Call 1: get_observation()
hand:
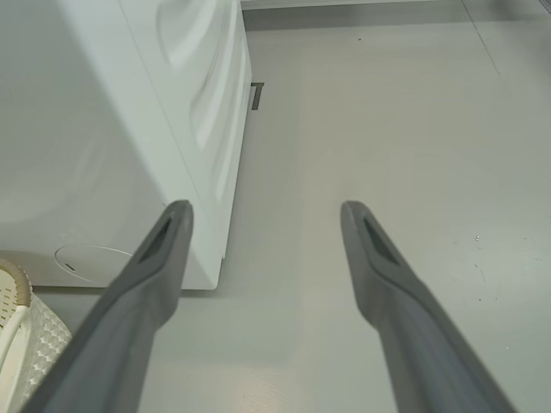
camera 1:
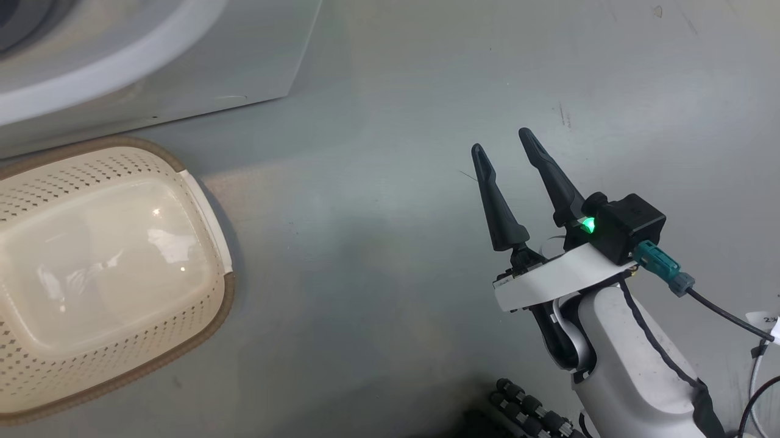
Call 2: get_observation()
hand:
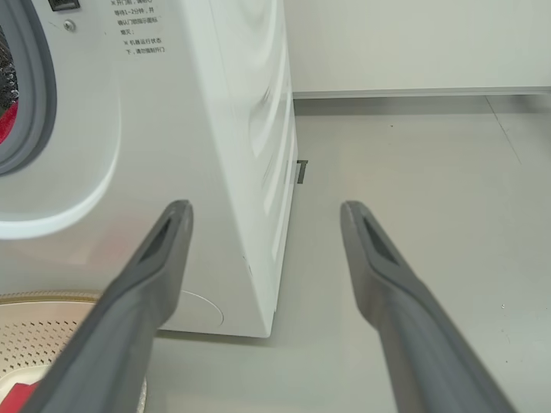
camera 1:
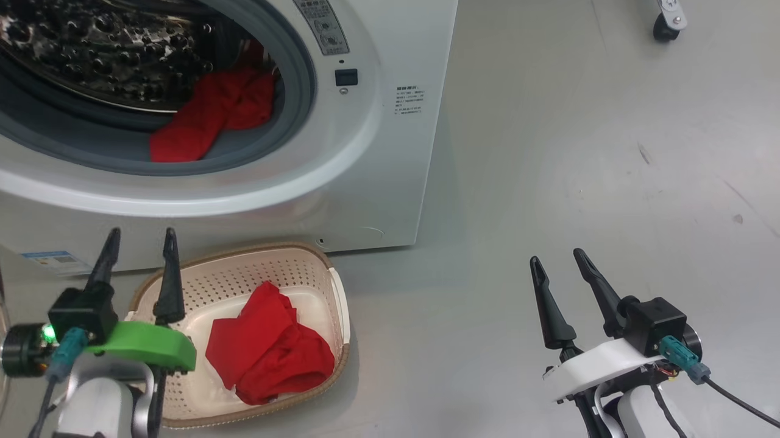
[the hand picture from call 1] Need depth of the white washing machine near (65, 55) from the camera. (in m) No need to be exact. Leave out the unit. 0.18
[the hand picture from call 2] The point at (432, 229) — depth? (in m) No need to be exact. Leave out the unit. 0.61
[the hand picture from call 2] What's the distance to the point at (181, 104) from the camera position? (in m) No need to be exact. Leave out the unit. 0.26
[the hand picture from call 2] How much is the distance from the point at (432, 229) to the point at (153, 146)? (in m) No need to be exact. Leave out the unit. 0.48
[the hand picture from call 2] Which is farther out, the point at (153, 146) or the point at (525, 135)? point at (525, 135)
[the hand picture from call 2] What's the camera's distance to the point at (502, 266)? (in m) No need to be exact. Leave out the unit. 0.55
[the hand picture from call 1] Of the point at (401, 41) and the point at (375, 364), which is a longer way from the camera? point at (401, 41)
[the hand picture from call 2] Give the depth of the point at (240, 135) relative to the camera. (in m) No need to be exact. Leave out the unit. 0.34
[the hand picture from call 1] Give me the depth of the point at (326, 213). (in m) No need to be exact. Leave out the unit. 0.49
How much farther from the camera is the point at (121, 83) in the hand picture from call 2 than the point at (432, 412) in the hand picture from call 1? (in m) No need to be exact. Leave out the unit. 0.19
